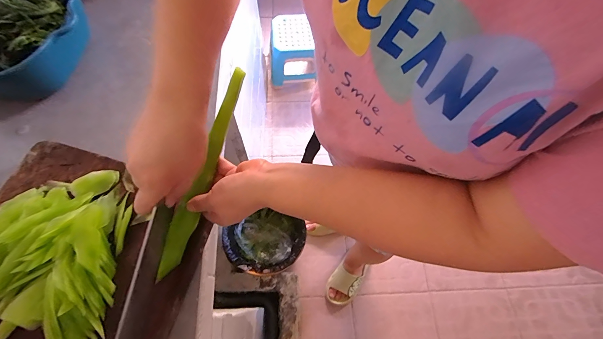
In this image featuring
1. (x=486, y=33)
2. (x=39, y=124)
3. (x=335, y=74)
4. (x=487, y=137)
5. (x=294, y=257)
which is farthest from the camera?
(x=294, y=257)

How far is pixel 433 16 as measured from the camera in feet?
0.584

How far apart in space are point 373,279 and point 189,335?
85.0 centimetres

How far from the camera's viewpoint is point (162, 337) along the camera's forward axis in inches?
13.63

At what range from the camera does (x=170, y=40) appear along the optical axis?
0.276 m

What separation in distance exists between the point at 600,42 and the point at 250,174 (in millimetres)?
270

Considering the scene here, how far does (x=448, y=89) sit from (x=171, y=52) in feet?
0.808

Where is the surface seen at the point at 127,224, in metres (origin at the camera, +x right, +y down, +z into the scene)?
(-0.229, 0.072, 0.380)

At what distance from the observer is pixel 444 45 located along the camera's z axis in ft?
0.569

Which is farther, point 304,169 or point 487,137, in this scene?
point 304,169

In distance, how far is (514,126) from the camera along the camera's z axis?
0.165m

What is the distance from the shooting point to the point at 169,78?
283mm

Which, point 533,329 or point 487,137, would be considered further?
point 533,329

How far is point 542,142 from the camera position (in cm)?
17.5

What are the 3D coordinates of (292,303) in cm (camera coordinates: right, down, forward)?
(-3.0, 44.4, 95.9)

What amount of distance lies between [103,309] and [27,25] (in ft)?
1.583

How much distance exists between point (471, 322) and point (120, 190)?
1.163 meters

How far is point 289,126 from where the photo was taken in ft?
4.377

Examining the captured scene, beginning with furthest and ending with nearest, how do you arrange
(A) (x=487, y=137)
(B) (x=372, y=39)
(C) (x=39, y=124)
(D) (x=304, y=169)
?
(C) (x=39, y=124)
(D) (x=304, y=169)
(B) (x=372, y=39)
(A) (x=487, y=137)

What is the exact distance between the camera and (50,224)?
0.337 m

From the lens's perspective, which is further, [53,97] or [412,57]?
[53,97]

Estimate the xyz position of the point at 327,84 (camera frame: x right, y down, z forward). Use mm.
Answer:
(26, -86, 291)
